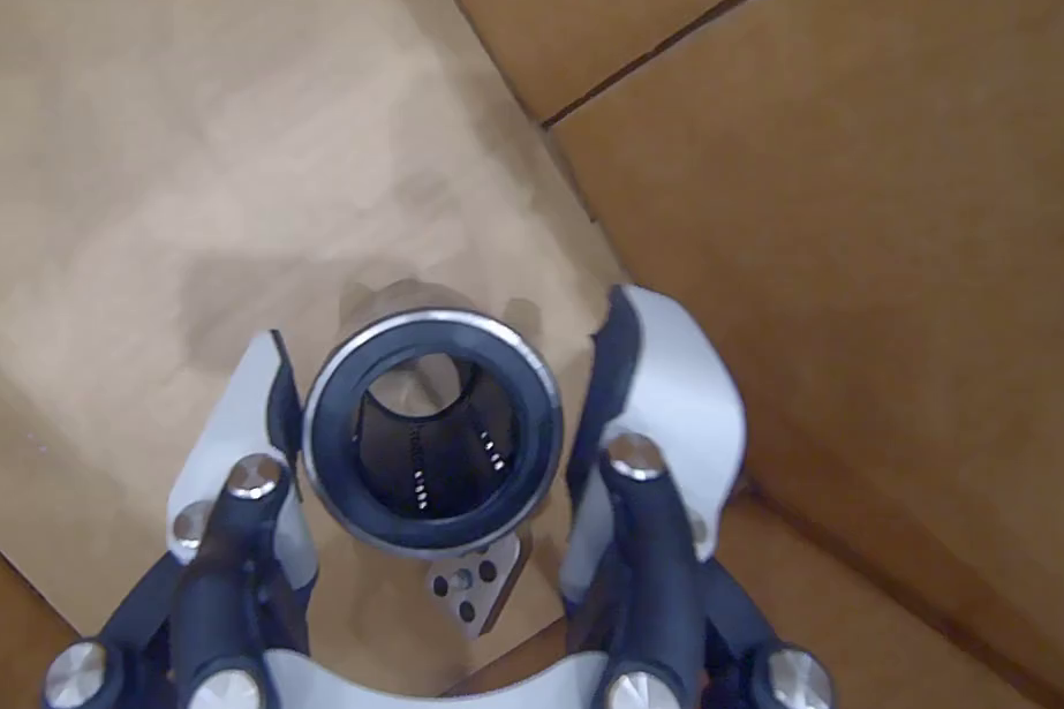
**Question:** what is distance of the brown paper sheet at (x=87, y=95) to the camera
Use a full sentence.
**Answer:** The brown paper sheet sits 14.6 cm from the camera.

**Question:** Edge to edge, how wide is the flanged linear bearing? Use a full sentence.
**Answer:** A gripper closing on the flanged linear bearing needs an opening of about 4.9 cm.

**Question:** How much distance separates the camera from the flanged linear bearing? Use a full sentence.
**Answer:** Looking through the camera, the flanged linear bearing is about 10.5 cm away.

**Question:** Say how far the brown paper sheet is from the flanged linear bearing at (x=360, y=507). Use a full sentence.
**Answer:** The estimated distance from the flanged linear bearing to the brown paper sheet is 13.6 cm.

